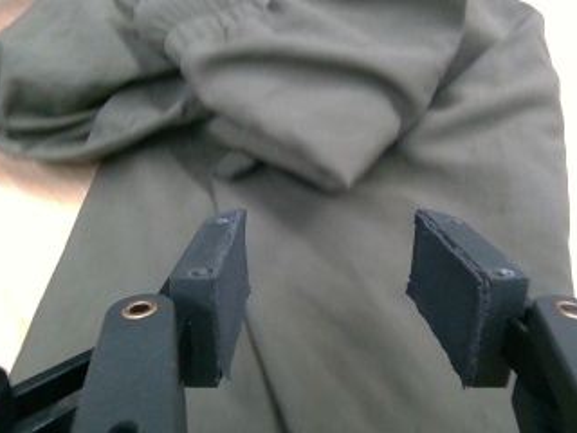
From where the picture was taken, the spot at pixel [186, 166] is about seventeen centimetres away.
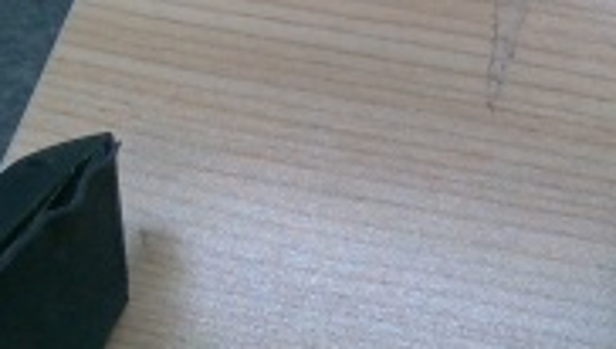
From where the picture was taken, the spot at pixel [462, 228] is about ten centimetres away.
